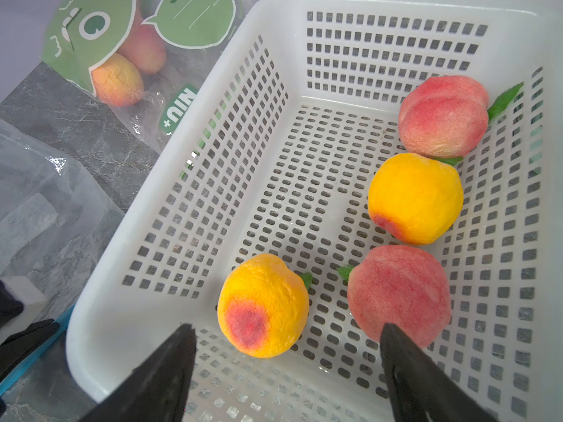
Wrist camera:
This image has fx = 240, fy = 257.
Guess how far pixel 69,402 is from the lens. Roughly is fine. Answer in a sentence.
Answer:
From the viewpoint of this photo, pixel 69,402 is 24 centimetres away.
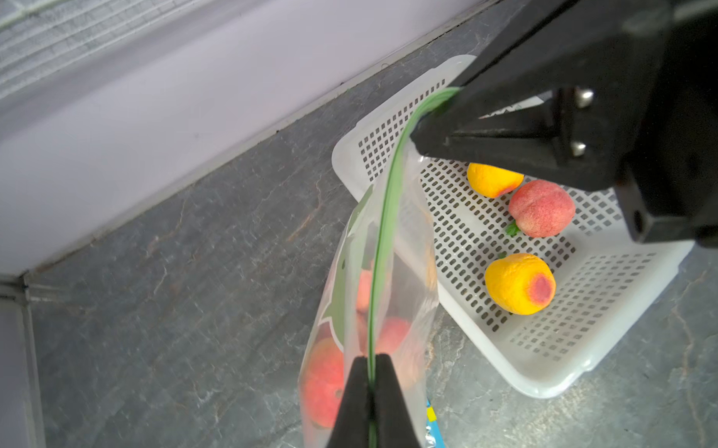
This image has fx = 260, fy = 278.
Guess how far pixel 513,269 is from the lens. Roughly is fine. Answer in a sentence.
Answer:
From the viewpoint of this photo, pixel 513,269 is 30 centimetres away.
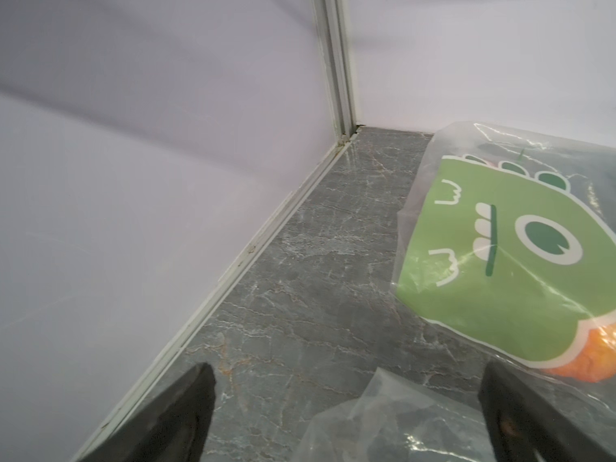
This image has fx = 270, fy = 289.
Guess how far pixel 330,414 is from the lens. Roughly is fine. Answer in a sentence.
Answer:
From the viewpoint of this photo, pixel 330,414 is 22 centimetres away.
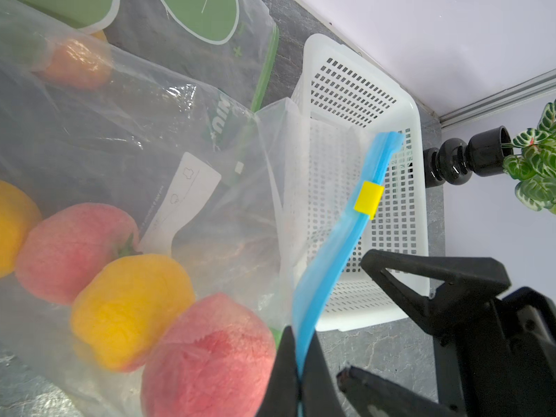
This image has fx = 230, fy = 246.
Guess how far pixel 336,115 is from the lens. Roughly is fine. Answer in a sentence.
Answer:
From the viewpoint of this photo, pixel 336,115 is 42 centimetres away.
